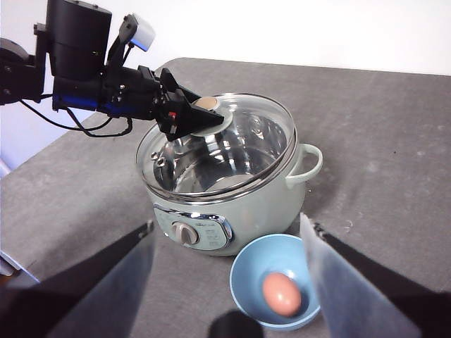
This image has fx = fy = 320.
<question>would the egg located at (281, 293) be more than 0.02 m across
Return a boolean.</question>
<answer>True</answer>
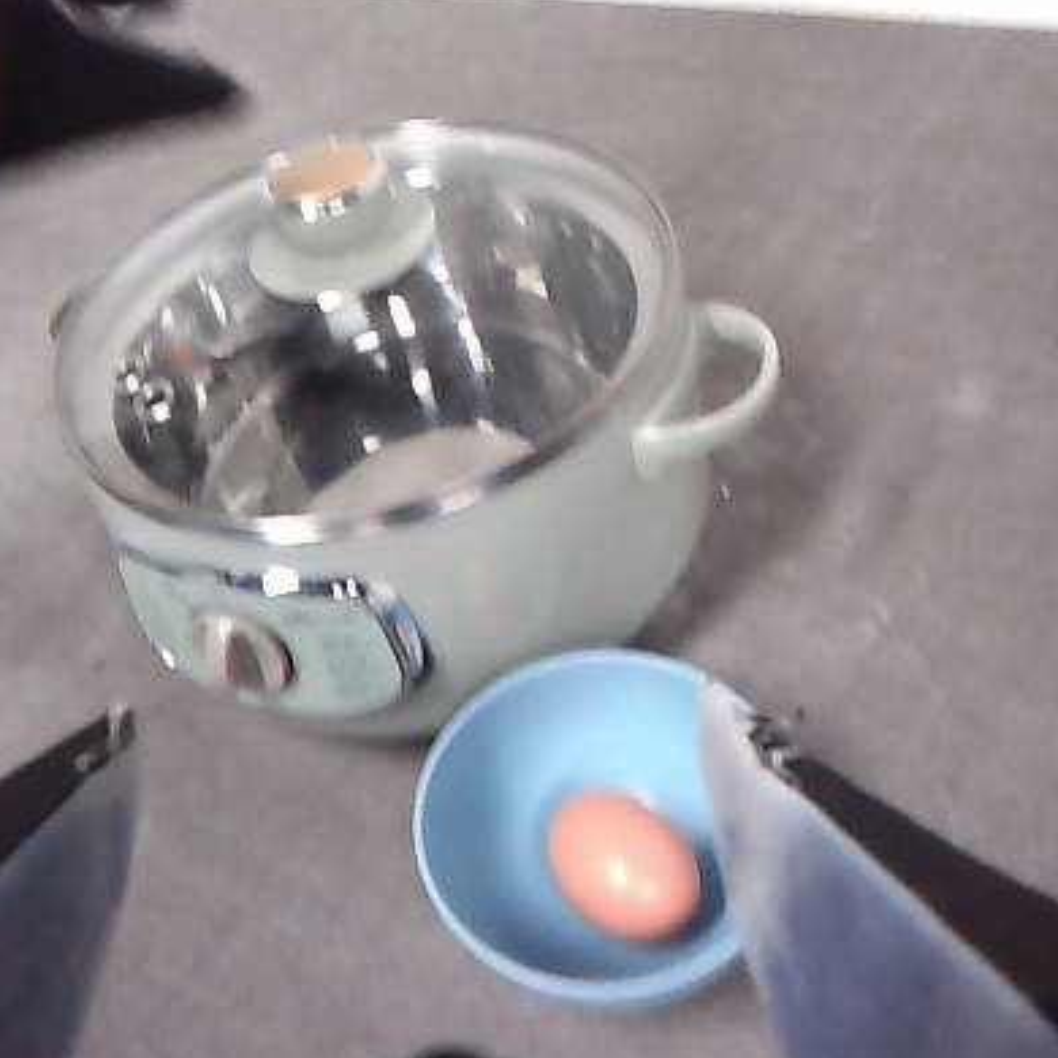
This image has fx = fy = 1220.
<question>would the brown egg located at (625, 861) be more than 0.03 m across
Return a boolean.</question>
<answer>True</answer>
